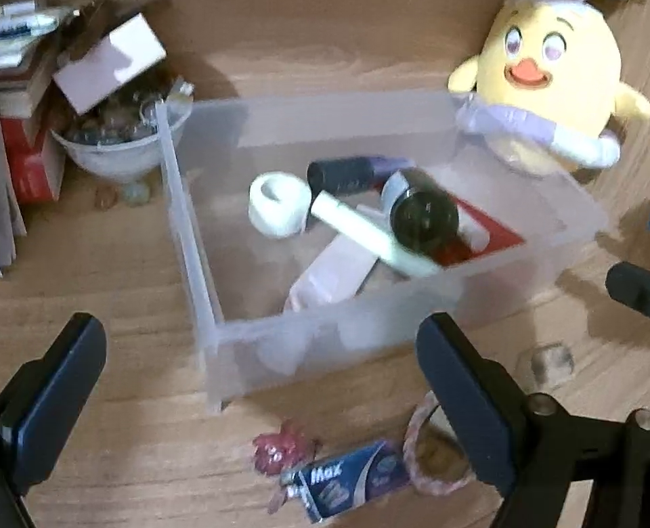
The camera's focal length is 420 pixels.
**Give a pixel on the blue packet, and its distance along the optical axis in centimetres.**
(347, 481), 17.4 centimeters

**depth from camera for the pink wrapped candy near (278, 450)
Measure in centimetres.**
18.1

**Who's farther from the camera here, the dark green bottle near (424, 216) or the surface at (395, 440)?**
dark green bottle near (424, 216)

**how far is the surface at (185, 401) from the white tape roll near (276, 203) in real life
Measure in centimetres.**
12.8

